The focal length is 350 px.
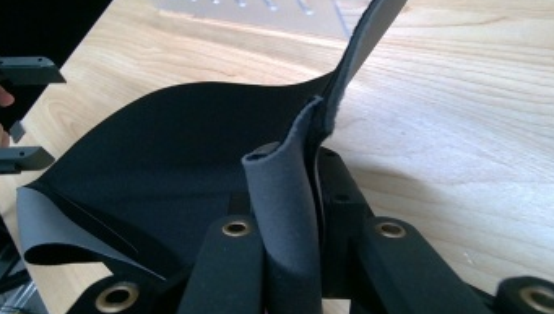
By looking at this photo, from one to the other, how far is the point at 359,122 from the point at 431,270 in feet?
0.61

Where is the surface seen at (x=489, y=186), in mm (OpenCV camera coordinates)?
(113, 16, 190)

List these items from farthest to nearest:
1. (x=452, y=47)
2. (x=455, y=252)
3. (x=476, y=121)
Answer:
(x=452, y=47) → (x=476, y=121) → (x=455, y=252)

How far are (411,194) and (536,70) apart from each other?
0.10 meters

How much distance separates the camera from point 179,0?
0.39 m

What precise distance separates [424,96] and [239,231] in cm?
19.1

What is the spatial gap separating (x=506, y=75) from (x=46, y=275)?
0.41 m

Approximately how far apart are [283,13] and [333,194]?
0.815ft

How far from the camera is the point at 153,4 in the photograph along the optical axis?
445 mm

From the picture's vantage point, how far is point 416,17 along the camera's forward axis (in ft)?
0.85

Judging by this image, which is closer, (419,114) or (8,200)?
(419,114)

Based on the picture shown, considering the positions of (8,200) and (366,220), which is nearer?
(366,220)

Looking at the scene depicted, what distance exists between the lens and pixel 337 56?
0.28m

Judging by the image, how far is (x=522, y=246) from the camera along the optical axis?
0.17m

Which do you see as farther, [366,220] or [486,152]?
[486,152]

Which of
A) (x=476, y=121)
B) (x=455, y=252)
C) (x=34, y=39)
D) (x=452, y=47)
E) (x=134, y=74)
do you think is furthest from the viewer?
(x=34, y=39)

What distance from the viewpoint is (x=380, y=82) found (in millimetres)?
249

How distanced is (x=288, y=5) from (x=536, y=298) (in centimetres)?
26.4

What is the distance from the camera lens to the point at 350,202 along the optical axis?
79 millimetres

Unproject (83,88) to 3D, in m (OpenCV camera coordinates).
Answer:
(-0.258, -0.091, 0.460)

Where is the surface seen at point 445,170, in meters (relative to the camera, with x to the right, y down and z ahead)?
(0.096, 0.007, 0.204)

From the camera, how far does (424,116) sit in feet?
0.73

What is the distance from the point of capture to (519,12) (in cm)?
22.6
